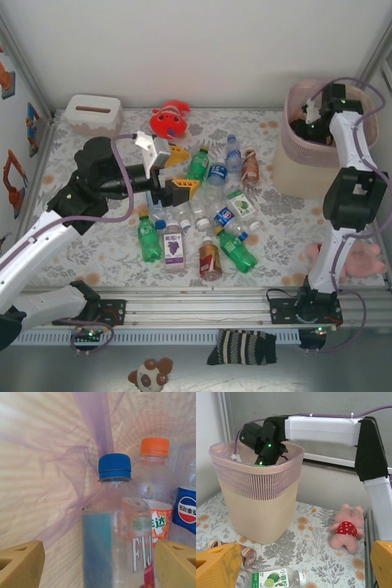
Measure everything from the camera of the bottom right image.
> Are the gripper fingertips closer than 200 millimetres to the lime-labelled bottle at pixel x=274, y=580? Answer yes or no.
No
